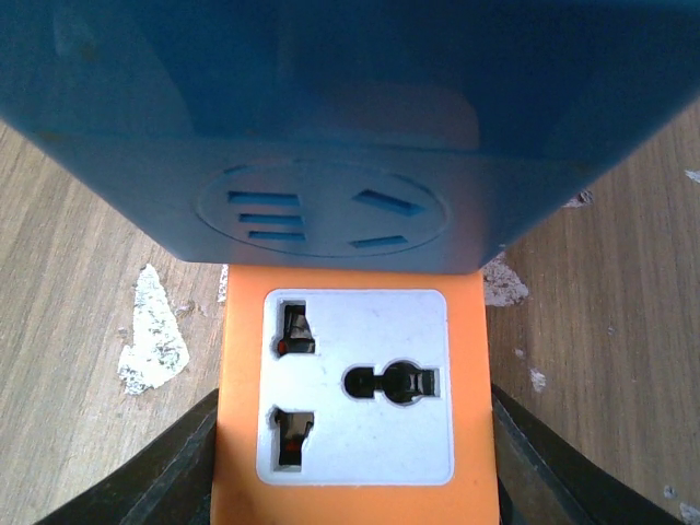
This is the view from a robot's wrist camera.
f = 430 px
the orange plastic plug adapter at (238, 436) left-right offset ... 0.02 metres left
